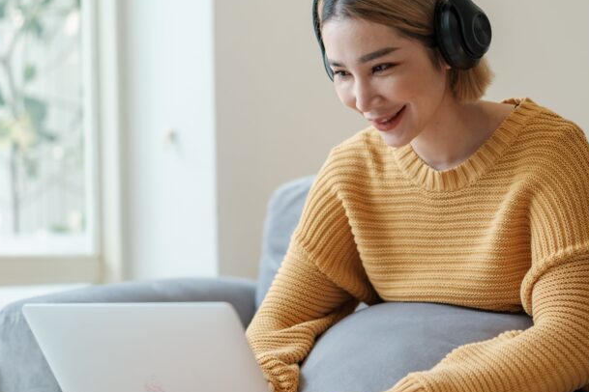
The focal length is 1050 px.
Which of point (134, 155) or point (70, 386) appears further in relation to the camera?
point (134, 155)

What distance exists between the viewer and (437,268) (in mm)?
1421

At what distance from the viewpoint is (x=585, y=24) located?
2.35m

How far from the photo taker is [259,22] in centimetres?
267

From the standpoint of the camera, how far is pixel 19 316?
159 cm

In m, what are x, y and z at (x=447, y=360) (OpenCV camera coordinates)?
(0.18, 0.19, 1.23)

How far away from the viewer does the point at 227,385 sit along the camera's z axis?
3.11 feet

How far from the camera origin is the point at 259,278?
6.79 ft

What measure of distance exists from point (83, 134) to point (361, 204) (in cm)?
154

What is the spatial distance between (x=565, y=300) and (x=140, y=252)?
1763 millimetres

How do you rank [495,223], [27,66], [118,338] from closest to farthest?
[118,338], [495,223], [27,66]

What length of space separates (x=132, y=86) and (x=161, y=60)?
0.12 metres

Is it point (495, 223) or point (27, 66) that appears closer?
point (495, 223)

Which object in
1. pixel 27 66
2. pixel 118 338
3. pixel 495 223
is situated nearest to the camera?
pixel 118 338

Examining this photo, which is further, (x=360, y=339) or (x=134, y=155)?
(x=134, y=155)

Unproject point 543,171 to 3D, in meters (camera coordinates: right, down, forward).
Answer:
(0.31, -0.03, 1.32)

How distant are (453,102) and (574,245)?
27 centimetres

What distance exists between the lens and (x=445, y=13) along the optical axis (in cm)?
131

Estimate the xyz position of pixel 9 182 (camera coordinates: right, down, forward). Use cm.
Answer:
(-71, -3, 263)

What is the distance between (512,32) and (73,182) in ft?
3.99

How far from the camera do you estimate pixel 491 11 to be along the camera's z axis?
2.44 meters

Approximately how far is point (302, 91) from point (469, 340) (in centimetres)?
143

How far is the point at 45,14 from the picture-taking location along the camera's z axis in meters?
2.75
